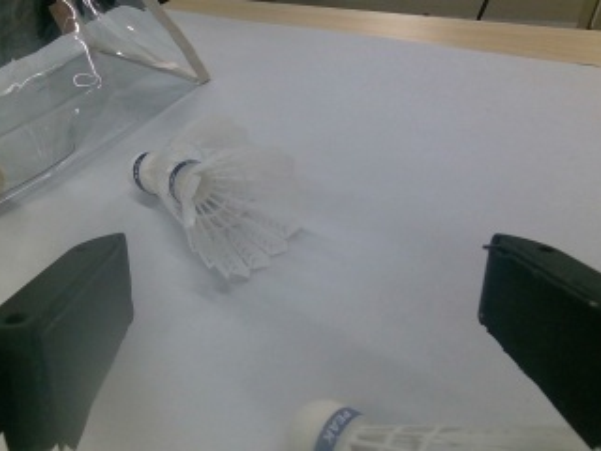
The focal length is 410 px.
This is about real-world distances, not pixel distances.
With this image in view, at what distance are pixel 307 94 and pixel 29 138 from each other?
235 millimetres

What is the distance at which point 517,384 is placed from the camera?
150 millimetres

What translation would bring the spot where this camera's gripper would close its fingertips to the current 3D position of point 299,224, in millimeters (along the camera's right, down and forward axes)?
(-1, -7, 106)

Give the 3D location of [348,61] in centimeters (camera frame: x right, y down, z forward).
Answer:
(3.9, -13.4, 33.6)

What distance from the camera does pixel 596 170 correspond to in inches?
8.60

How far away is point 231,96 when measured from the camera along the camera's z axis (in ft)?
1.065

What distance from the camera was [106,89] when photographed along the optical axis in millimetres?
366

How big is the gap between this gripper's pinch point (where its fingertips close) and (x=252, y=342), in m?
0.078

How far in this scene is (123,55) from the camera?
0.409m

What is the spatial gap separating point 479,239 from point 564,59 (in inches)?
8.85

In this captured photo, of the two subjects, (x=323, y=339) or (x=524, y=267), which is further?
(x=323, y=339)

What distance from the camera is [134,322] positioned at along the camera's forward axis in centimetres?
18.8

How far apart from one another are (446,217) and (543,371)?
0.436ft

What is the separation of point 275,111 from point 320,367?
0.198 meters

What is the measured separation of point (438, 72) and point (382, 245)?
0.171m

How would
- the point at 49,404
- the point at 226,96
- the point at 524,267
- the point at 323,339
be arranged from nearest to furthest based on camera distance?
the point at 49,404
the point at 524,267
the point at 323,339
the point at 226,96

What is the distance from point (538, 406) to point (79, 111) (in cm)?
37.5

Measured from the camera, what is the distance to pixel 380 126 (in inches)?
10.60

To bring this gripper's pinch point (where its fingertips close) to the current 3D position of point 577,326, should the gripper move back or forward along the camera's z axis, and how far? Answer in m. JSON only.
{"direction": "back", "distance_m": 0.039}

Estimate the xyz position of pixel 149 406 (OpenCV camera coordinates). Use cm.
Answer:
(-6.1, 7.3, 15.9)

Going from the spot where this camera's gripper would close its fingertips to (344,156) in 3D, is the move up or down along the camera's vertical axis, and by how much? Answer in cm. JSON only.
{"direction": "up", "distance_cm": 4.8}

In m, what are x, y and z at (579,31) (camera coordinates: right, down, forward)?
(0.233, -0.163, 0.360)

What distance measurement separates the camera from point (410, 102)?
284 millimetres

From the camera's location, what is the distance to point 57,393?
2.38 inches

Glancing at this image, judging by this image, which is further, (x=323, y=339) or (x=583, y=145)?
(x=583, y=145)

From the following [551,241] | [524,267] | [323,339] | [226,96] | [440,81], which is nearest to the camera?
[524,267]

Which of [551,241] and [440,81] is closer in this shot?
[551,241]
